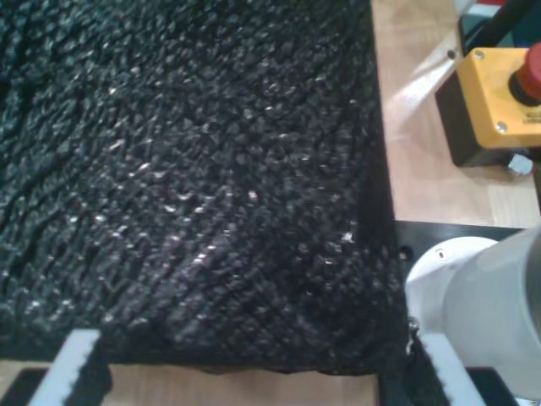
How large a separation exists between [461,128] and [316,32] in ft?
0.469

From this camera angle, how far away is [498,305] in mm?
269

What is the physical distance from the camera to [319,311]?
0.781ft

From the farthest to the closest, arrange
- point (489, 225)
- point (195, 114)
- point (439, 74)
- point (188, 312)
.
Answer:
point (439, 74) > point (489, 225) > point (195, 114) > point (188, 312)

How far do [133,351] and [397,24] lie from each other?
0.348 meters

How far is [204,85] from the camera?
27.6 centimetres

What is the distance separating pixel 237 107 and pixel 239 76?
0.071ft

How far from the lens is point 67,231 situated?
222 millimetres

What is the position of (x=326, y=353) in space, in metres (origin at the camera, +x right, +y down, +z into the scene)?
(0.025, 0.067, 0.235)

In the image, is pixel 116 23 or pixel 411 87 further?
pixel 411 87

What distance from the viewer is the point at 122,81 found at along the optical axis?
0.868 ft

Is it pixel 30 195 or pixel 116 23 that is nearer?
pixel 30 195

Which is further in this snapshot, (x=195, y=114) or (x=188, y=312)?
(x=195, y=114)

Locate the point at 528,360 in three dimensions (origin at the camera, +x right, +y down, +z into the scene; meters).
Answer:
(0.127, 0.076, 0.256)

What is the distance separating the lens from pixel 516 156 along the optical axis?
38.5 centimetres

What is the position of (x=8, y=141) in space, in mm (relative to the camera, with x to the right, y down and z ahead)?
(-118, -29, 235)

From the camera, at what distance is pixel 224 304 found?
228 millimetres

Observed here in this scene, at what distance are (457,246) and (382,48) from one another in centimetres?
17.4

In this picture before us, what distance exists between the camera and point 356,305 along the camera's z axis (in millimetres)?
245

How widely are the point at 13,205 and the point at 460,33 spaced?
383 millimetres

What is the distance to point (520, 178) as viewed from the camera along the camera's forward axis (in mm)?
412

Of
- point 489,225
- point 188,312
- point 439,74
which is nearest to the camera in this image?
point 188,312

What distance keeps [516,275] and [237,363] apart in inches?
5.71
